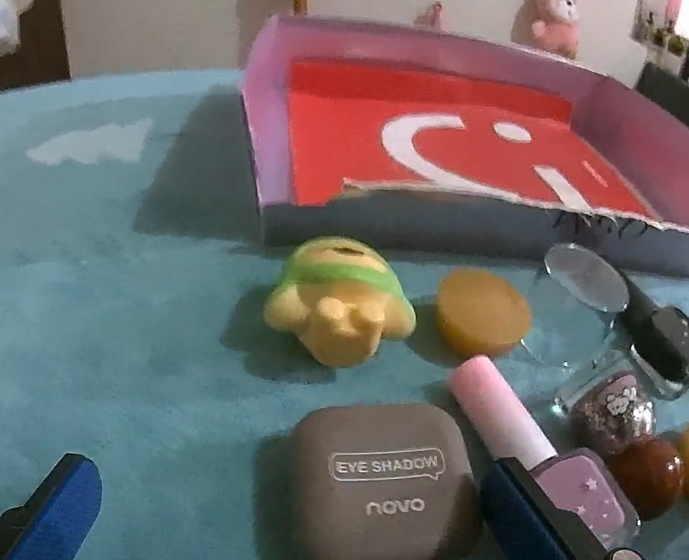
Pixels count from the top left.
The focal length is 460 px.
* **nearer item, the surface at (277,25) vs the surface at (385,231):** The surface at (385,231).
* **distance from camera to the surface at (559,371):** 0.165 m.
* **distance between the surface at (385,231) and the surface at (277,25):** 0.231 m.
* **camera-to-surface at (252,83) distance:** 0.186 m.
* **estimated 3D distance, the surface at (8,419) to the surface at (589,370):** 0.191 m.
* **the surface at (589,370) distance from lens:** 0.134 m.
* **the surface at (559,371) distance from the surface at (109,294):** 0.179 m.
